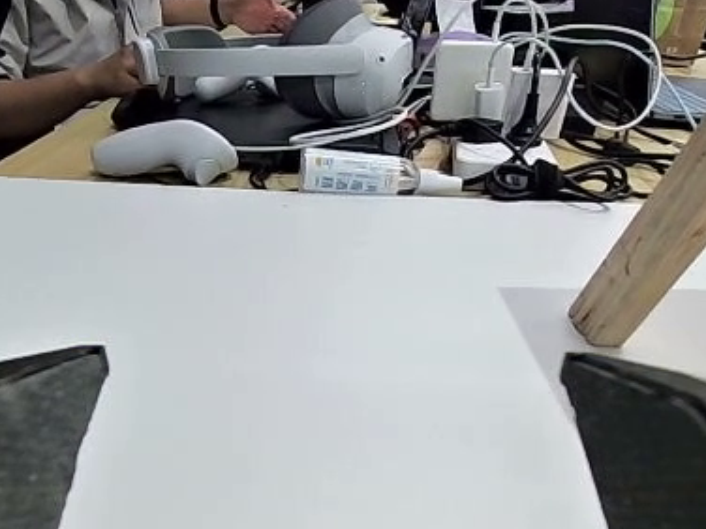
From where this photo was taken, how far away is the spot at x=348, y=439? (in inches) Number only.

9.2

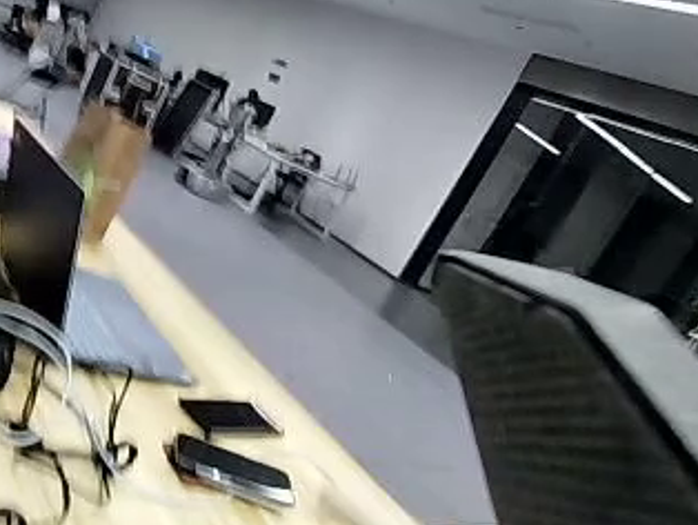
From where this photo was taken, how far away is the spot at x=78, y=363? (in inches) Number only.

33.9

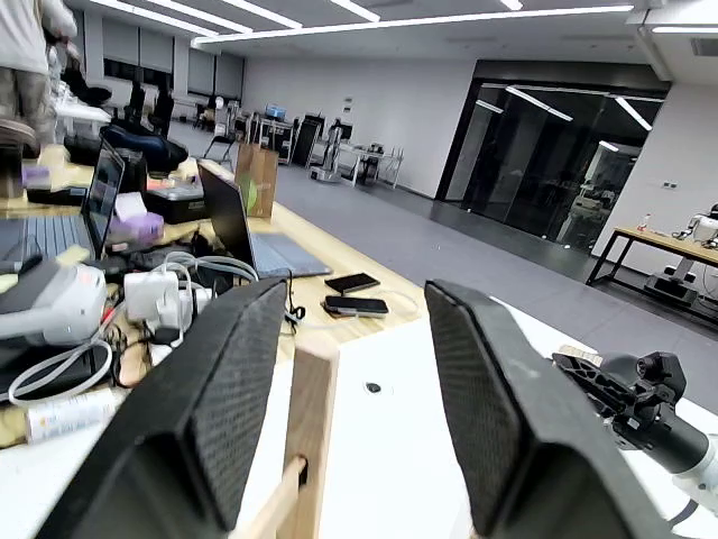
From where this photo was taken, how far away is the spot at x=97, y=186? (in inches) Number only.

36.4

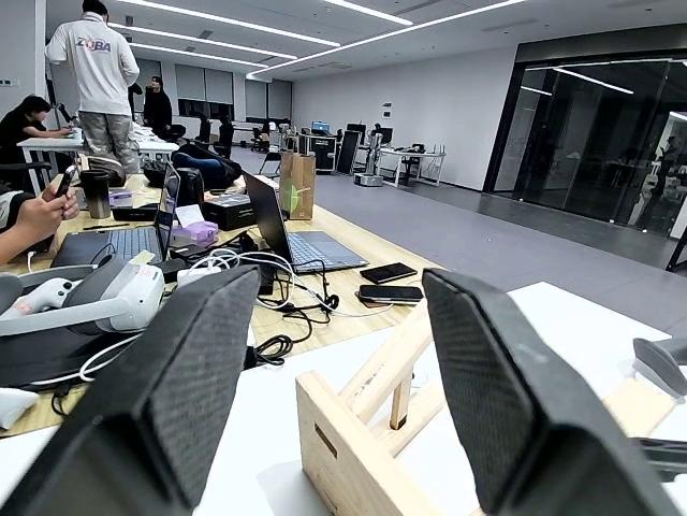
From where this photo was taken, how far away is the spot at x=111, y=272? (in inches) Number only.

21.5

